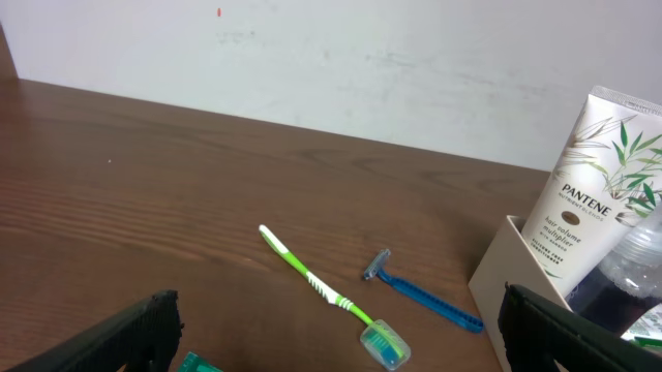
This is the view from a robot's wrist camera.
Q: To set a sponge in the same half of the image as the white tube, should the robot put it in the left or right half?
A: right
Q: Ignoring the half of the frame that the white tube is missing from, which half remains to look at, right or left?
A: right
